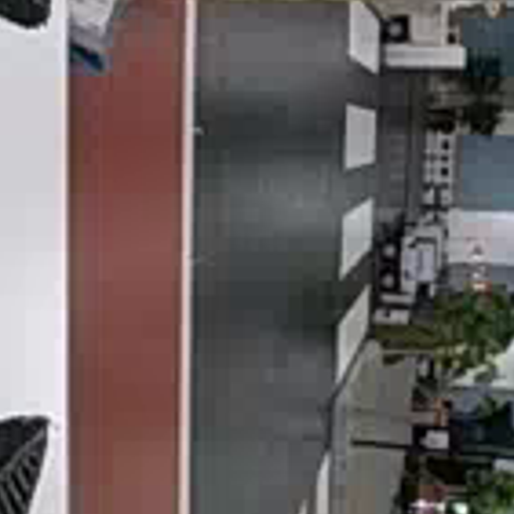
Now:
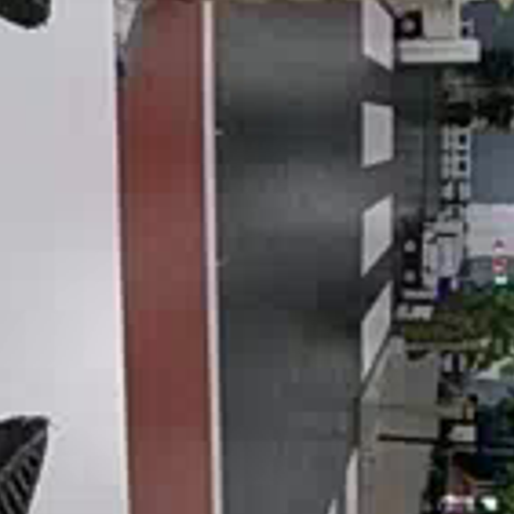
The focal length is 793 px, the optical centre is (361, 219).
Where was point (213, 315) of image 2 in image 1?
[186, 315]
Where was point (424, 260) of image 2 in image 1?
[403, 265]
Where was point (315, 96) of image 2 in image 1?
[299, 97]
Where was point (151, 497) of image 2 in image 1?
[116, 499]
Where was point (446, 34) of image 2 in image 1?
[433, 39]
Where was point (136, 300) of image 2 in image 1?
[107, 298]
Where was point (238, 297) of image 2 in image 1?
[213, 297]
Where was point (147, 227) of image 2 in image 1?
[121, 224]
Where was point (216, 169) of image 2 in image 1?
[195, 167]
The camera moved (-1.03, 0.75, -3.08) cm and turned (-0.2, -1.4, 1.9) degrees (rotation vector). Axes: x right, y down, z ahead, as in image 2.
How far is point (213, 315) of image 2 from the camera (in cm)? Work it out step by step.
In image 1: (186, 315)
Lens distortion: small
With the camera's turn undone = (186, 315) rotated by (0.2, 1.4, -1.9) degrees = (209, 317)
Parallax in x = 209 - 213 = -4 px, too small to triangulate
Estimated depth ≈ 322.6 cm
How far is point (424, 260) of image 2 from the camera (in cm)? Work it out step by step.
In image 1: (403, 265)
Lens distortion: small
With the camera's turn undone = (403, 265) rotated by (0.2, 1.4, -1.9) degrees = (424, 261)
Parallax in y = 261 - 260 = 1 px, too small to triangulate
Estimated depth ≈ 948.3 cm
